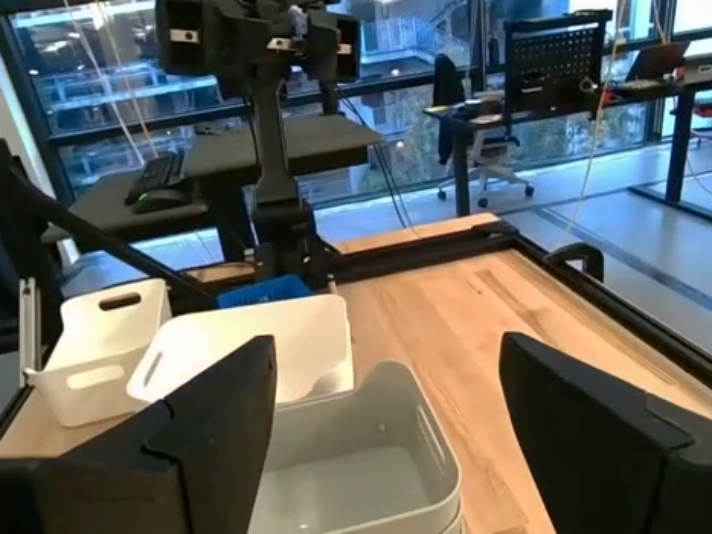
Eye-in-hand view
In terms of depth, which comes first from the camera: the grey basket at column 352, row 450 or the surface at column 590, row 362? Tell me briefly.
The grey basket at column 352, row 450.
Looking at this photo, what's the depth of the surface at column 642, row 264? Tell me briefly.
Estimated at 8.5 ft.
Estimate depth: the surface at column 455, row 95. Tell me briefly.
11.1 ft from the camera.
Depth of the surface at column 575, row 165 from the viewer? Tell me briefly.
Roughly 13.2 ft.
Which sits in front relative to the camera, the surface at column 711, row 168 or the surface at column 426, row 470? Tell me briefly.
Should be the surface at column 426, row 470.
the depth at the surface at column 673, row 229? Tell me briefly.
9.6 ft from the camera.
